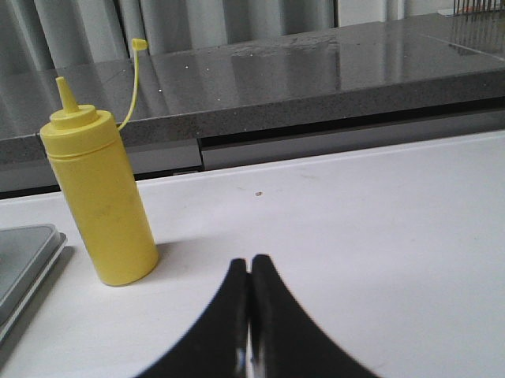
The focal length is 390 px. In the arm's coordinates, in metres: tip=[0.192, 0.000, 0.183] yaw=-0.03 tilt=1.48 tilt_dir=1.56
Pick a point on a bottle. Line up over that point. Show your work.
Bottle: at (81, 138)
Going straight down, the gripper lands: below the image
Gap right in the image ≈ -0.141 m
Gap up in the image ≈ 0.204 m
Image right, in the arm's axes = (cos(yaw), sin(yaw)) = (cos(-0.03), sin(-0.03)) = (1.000, -0.030)
Image up, in the arm's axes = (-sin(yaw), cos(yaw)) = (0.030, 1.000)
Move = gap right × image right + gap up × image up = -0.141 × (1.000, -0.030) + 0.204 × (0.030, 1.000) = (-0.135, 0.208) m
Goal = tip + move = (0.192, 0.000) + (-0.135, 0.208) = (0.057, 0.208) m
Length of the move = √((-0.135)² + 0.208²) = 0.248 m
Lined up before the move (within 0.02 m)? 0.248 ≥ 0.02, so no
